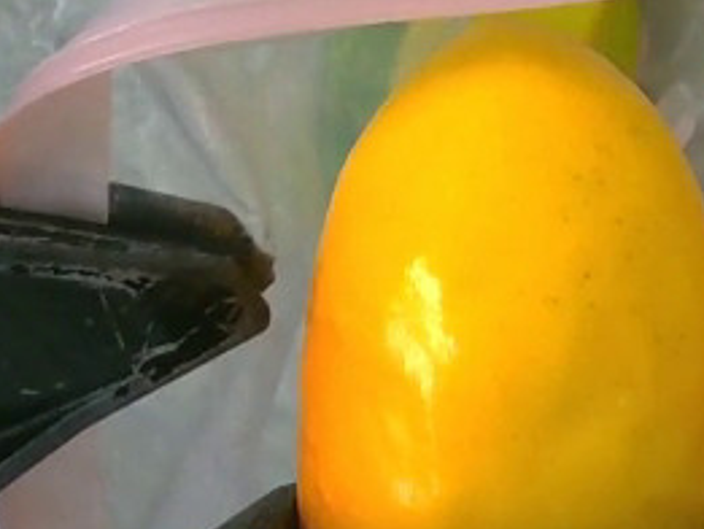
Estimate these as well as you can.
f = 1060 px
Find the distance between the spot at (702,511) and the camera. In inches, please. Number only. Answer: 4.5
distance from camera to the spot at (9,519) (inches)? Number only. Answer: 6.1
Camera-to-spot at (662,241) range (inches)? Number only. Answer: 4.3
